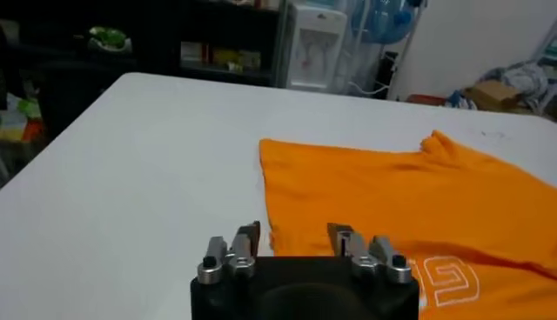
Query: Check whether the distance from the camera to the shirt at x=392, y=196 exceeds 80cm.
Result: no
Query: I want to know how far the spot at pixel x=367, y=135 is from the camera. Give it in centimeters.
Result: 58.5cm
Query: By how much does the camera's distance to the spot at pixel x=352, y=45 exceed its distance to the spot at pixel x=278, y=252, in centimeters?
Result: 173.8cm
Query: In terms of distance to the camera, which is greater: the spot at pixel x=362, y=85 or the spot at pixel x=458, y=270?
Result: the spot at pixel x=362, y=85
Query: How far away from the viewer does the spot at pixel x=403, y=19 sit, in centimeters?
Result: 153.6cm
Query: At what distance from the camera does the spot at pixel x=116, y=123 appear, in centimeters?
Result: 47.5cm
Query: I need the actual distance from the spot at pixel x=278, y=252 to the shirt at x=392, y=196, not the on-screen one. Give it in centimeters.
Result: 20.6cm
